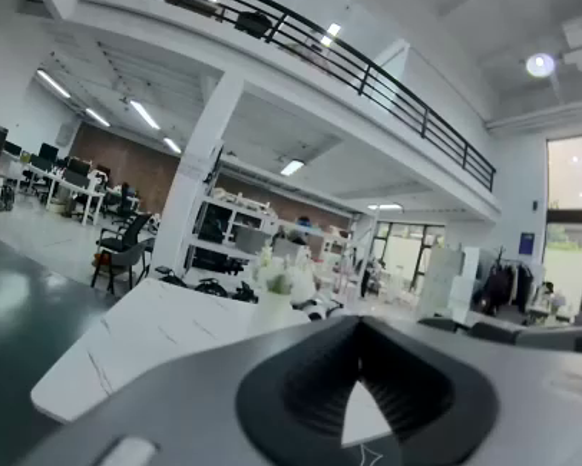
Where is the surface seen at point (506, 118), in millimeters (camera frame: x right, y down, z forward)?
(4664, -2595, 2840)

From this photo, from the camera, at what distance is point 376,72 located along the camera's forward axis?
2.693 m

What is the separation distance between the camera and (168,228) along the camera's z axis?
6.449 feet

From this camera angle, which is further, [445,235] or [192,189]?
[445,235]

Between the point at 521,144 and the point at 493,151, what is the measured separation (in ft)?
2.348

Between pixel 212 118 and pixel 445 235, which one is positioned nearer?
pixel 212 118

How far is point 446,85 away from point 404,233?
171.78 inches

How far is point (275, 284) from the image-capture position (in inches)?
17.82

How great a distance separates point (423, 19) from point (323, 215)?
630.2cm

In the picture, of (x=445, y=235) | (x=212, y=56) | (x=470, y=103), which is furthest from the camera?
(x=445, y=235)

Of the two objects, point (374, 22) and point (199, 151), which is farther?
point (374, 22)

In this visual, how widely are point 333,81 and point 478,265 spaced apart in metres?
4.517

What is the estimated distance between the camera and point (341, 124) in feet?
7.325

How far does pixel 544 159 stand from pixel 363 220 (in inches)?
195.23

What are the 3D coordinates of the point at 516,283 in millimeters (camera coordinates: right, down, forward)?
(3935, 1056, 2501)

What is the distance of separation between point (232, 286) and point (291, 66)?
2376 mm

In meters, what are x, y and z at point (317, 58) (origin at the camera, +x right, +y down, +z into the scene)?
(0.220, -2.352, 2.403)

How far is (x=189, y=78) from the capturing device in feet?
8.514

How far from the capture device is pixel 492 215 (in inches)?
127.75

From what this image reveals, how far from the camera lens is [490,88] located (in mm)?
3067

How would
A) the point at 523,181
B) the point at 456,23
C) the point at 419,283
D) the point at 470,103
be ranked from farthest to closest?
the point at 419,283
the point at 470,103
the point at 523,181
the point at 456,23

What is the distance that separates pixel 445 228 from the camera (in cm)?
458.7

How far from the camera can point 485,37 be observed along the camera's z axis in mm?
2104
